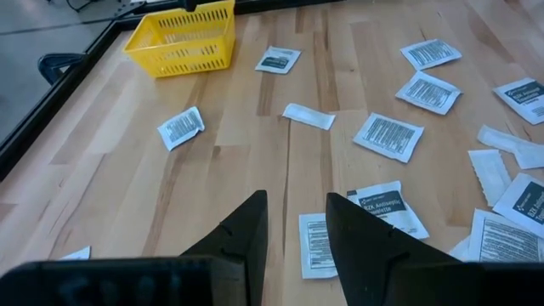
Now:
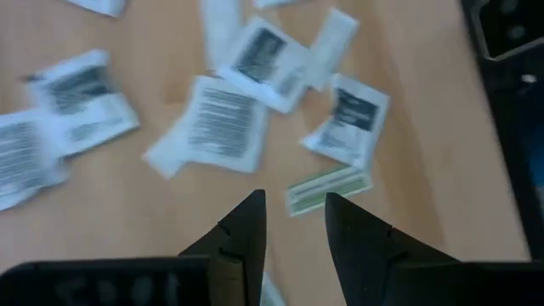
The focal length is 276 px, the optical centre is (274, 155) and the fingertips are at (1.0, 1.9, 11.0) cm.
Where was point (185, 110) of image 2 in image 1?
[470, 233]
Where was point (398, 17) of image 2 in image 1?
out of view
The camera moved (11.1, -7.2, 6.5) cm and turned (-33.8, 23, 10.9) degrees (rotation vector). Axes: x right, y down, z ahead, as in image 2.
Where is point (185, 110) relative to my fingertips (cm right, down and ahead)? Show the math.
Same point in image 1: (470, 233)
Lens distortion: small
Without the rotation = (470, 233) rotated by (33.8, -23, -10.9) degrees = (332, 40)
Disparity in x = 332 - 185 = 147 px
Pixels from centre = 332 - 274 = 58 px
Depth = (focal length × move right - pixels from centre × move ahead) / disparity = (276 × 11.1 - 58 × 6.5) / 147 = (3063.6 - 377) / 147 = 2686.6 / 147 = 18.3 cm
Right of the camera = (x - centre x) × depth / focal length = (185 - 274) × 18.3 / 276 = -5.9 cm
Down from the camera = (y - centre y) × depth / focal length = (110 - 155) × 18.3 / 276 = -3.0 cm
From the fingertips = (right, down, depth) - fingertips = (-5.9, -3.0, 18.3) - (1.0, 1.9, 11.0) = (-6.9, -4.9, 7.3) cm
Is that point where the fingertips would close? no
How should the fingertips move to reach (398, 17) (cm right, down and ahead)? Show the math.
Same point in image 1: out of view, so can't triangulate
Depth by eye ≈ 20.1 cm
Right of the camera ≈ 9.1 cm
Down from the camera ≈ -10.2 cm
From the fingertips = (right, down, depth) - fingertips = (9.1, -10.2, 20.1) - (1.0, 1.9, 11.0) = (8.1, -12.1, 9.1) cm
Is that point where the fingertips would close? no
